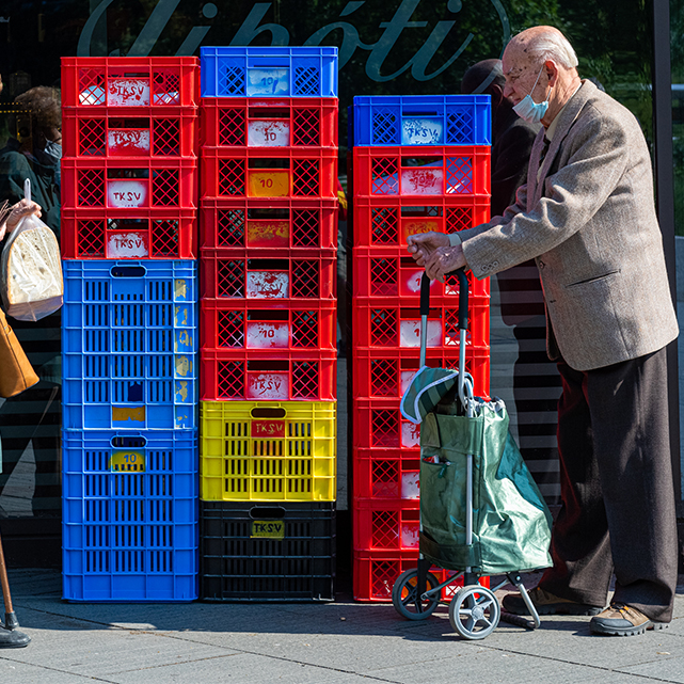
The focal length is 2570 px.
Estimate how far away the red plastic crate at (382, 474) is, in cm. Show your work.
Opposite edges: (352, 473), (419, 473)
Real size: about 26.4 cm
Apparent size = 419 - 352 = 67 px
Depth = focal length * real size / apparent size = 2570 * 26.4 / 67 = 1012.7 cm
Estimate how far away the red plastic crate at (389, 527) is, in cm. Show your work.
Opposite edges: (352, 523), (419, 523)
Real size: about 26.8 cm
Apparent size = 419 - 352 = 67 px
Depth = focal length * real size / apparent size = 2570 * 26.8 / 67 = 1028.0 cm
